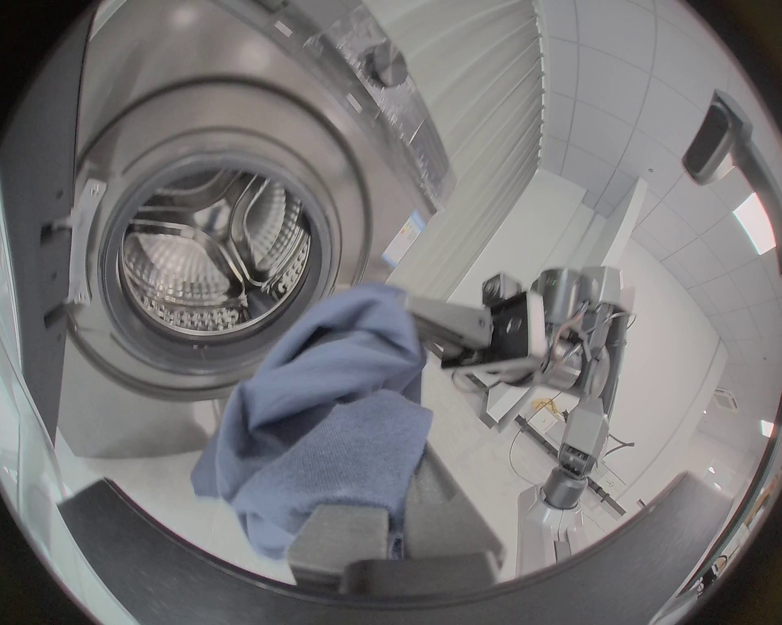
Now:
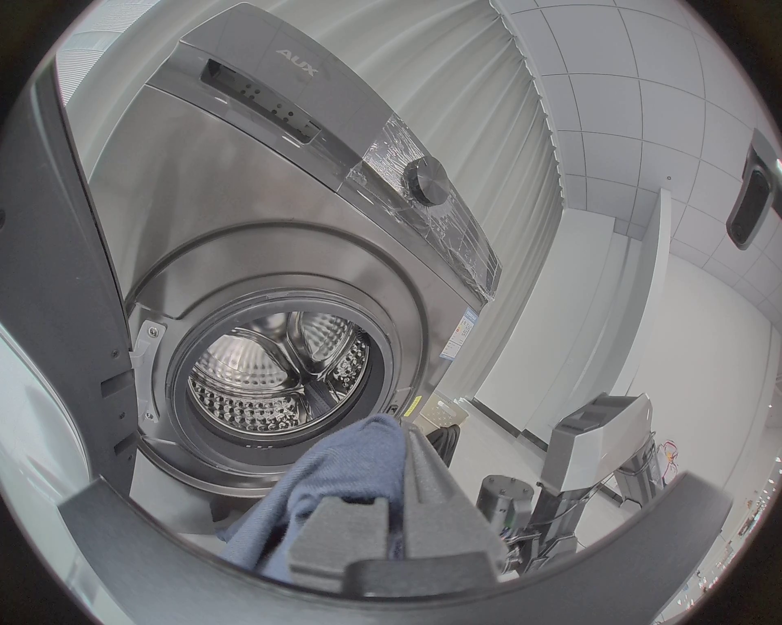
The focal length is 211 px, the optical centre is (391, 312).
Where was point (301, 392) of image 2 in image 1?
[244, 304]
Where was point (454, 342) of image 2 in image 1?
[397, 244]
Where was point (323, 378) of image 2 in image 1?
[267, 289]
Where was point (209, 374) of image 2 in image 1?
[151, 283]
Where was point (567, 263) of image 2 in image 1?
[529, 220]
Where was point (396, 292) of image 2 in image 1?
[340, 170]
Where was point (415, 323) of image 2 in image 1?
[358, 211]
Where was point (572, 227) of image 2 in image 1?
[542, 187]
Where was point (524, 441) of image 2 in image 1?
[465, 378]
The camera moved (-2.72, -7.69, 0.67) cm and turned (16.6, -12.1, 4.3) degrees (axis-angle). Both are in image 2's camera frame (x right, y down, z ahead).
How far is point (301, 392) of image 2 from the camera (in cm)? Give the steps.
In image 1: (244, 304)
Lens distortion: too large to triangulate
Depth ~ 57.8 cm
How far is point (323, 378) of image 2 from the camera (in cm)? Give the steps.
In image 1: (267, 289)
Lens distortion: too large to triangulate
Depth ~ 61.4 cm
